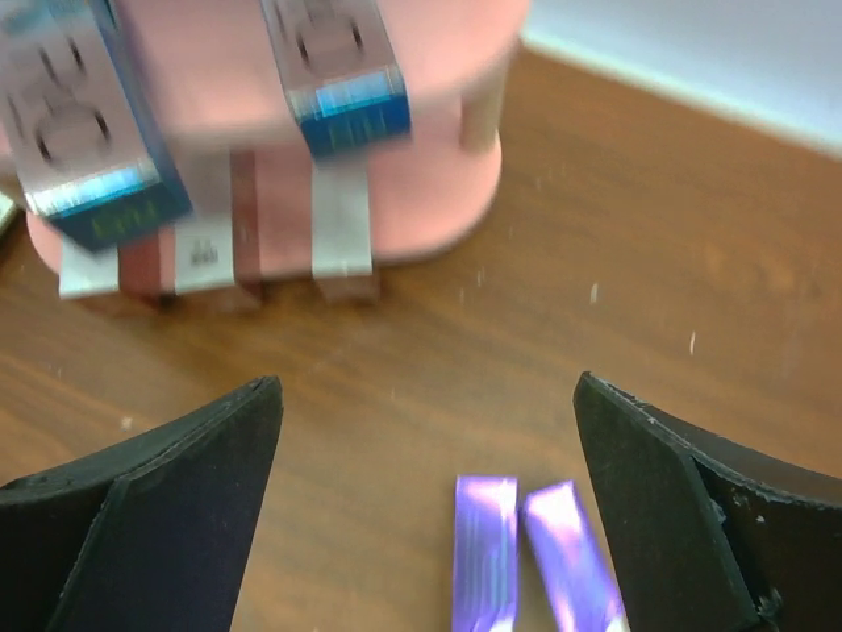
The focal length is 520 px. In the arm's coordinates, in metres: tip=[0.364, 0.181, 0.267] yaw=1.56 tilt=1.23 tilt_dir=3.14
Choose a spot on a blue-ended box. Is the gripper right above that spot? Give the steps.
Blue-ended box: at (98, 174)
Going straight down, the gripper lands at: (434, 466)
Gap right in the image ≈ -0.125 m
Gap up in the image ≈ 0.085 m
Image right, in the arm's axes = (cos(yaw), sin(yaw)) = (cos(1.56), sin(1.56)) = (0.011, 1.000)
Image up, in the arm's axes = (-sin(yaw), cos(yaw)) = (-1.000, 0.011)
Move = gap right * image right + gap up * image up = -0.125 * (0.011, 1.000) + 0.085 * (-1.000, 0.011) = (-0.086, -0.124) m
Target = tip + move = (0.364, 0.181) + (-0.086, -0.124) = (0.278, 0.057) m
Length of the move = sqrt((-0.086)^2 + (-0.124)^2) = 0.151 m
Lined up (within 0.02 m)? 0.151 >= 0.02, so no
